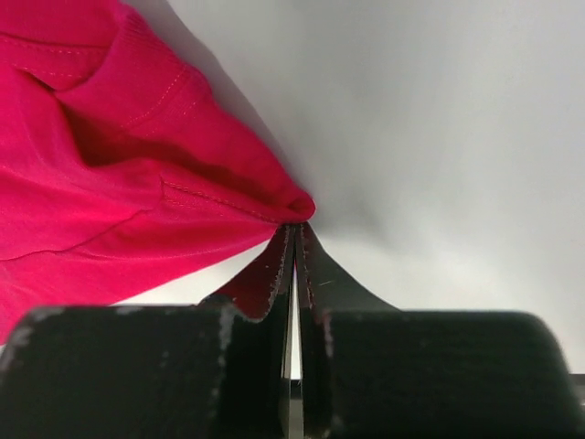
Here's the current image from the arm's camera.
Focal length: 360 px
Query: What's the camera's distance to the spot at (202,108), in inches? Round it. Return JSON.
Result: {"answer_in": 5}
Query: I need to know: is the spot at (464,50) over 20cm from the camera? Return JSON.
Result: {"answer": false}
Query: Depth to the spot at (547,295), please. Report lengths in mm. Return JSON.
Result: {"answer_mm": 144}
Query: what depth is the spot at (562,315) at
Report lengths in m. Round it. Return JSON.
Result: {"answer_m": 0.15}
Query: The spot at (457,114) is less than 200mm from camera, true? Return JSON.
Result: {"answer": true}
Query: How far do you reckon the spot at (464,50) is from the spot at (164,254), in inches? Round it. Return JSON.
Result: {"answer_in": 6}
